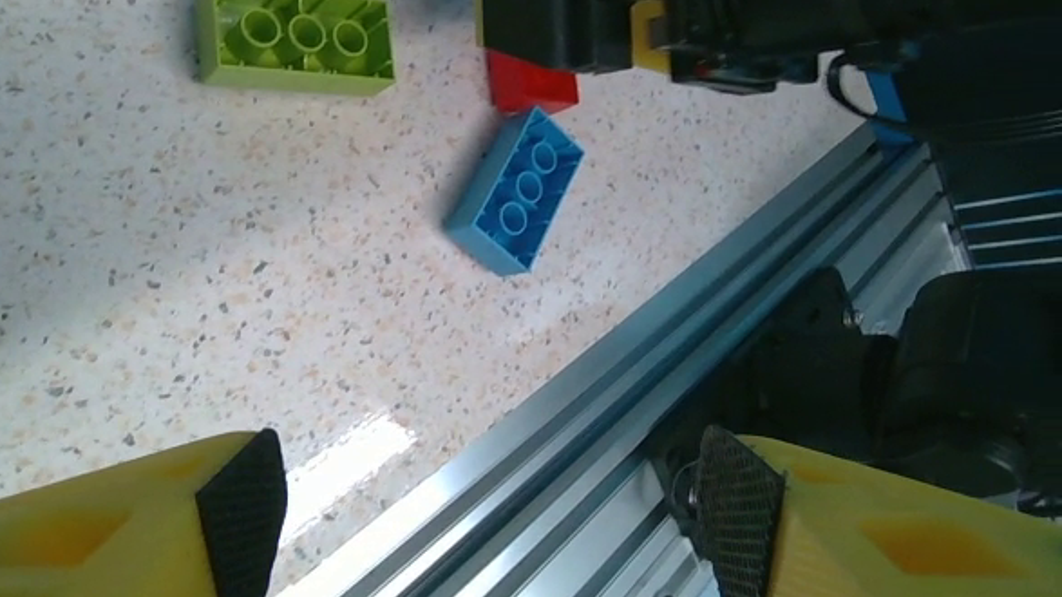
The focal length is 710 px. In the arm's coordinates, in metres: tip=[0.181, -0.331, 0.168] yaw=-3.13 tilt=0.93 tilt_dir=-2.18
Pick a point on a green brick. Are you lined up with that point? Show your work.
Green brick: pixel (268, 33)
Going straight down, the gripper lands at: (180, 418)
Offset right in the image: about 0.010 m
Offset up in the image: about 0.124 m
Image right, in the arm's axes = (cos(yaw), sin(yaw)) = (cos(-3.13), sin(-3.13)) = (-1.000, -0.012)
Image up, in the arm's axes = (-sin(yaw), cos(yaw)) = (0.012, -1.000)
Move = offset right * image right + offset up * image up = 0.010 * (-1.000, -0.012) + 0.124 * (0.012, -1.000) = (-0.009, -0.124) m
Goal = tip + move = (0.181, -0.331) + (-0.009, -0.124) = (0.172, -0.455) m
Length of the move = sqrt((-0.009)^2 + (-0.124)^2) = 0.124 m
Lined up (within 0.02 m)? 0.124 >= 0.02, so no
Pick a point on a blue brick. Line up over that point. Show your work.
Blue brick: pixel (509, 205)
Going straight down, the gripper lands at: (180, 418)
Offset right in the image: about 0.108 m
Offset up in the image: about 0.079 m
Image right, in the arm's axes = (cos(yaw), sin(yaw)) = (cos(-3.13), sin(-3.13)) = (-1.000, -0.012)
Image up, in the arm's axes = (-sin(yaw), cos(yaw)) = (0.012, -1.000)
Move = offset right * image right + offset up * image up = 0.108 * (-1.000, -0.012) + 0.079 * (0.012, -1.000) = (-0.107, -0.080) m
Goal = tip + move = (0.181, -0.331) + (-0.107, -0.080) = (0.074, -0.411) m
Length of the move = sqrt((-0.107)^2 + (-0.080)^2) = 0.134 m
Lined up before the move (within 0.02 m)? 0.134 >= 0.02, so no
